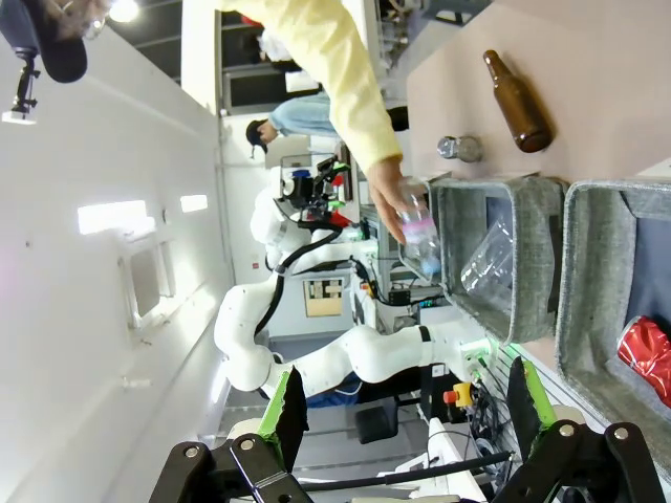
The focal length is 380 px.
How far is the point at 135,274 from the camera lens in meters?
2.854

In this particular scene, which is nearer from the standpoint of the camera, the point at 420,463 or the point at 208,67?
the point at 420,463

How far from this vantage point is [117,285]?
8.289 ft

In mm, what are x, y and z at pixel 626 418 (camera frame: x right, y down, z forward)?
(287, 151, 267)

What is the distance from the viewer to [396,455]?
3638mm

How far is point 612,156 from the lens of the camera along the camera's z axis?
13.10 inches

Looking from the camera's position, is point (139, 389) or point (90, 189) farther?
point (139, 389)

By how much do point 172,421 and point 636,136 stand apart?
3568 millimetres

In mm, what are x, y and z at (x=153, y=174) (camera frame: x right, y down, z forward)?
(-1736, -873, 3428)

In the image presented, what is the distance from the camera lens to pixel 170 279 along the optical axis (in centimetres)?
358.0

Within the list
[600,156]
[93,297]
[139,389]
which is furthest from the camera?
[139,389]

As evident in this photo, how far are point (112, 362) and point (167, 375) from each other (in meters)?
0.930

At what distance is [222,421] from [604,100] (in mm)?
4634

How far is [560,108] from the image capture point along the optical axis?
41.0cm

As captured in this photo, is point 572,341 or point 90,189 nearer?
point 572,341

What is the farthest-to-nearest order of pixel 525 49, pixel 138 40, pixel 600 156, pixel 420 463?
pixel 138 40 > pixel 420 463 > pixel 525 49 > pixel 600 156

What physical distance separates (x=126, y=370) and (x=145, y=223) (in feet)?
4.424

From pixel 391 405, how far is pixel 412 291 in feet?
4.001

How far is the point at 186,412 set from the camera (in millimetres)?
3355

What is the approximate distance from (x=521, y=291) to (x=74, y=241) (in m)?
2.413

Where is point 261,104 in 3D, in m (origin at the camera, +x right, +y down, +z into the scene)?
(-1.184, -2.750, 6.165)

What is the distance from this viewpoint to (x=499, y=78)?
0.480 m

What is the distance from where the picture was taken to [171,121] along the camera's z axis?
3.994 metres
